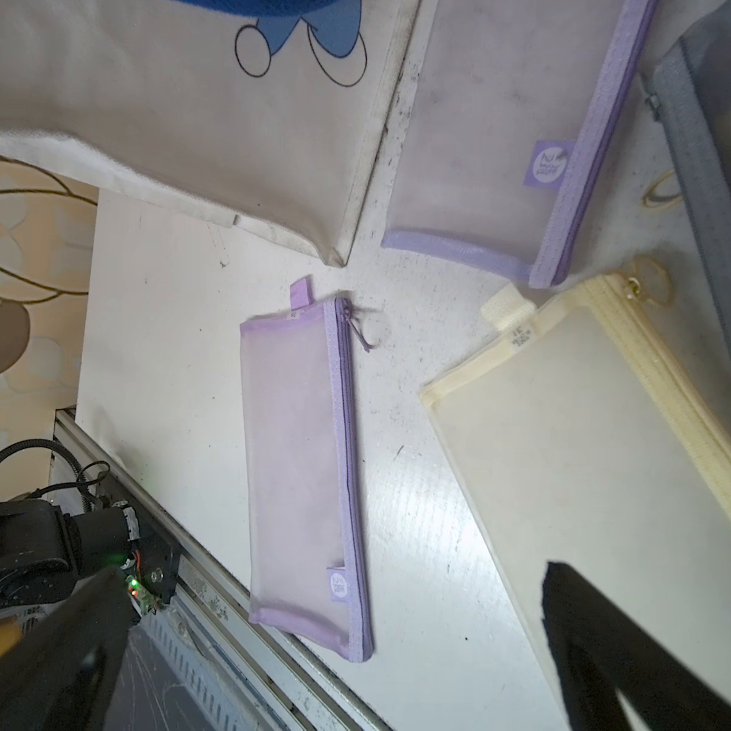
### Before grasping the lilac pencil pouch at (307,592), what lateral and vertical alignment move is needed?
Left: 0.02m, down: 0.19m

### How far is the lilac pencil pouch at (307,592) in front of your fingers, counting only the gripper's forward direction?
0.14m

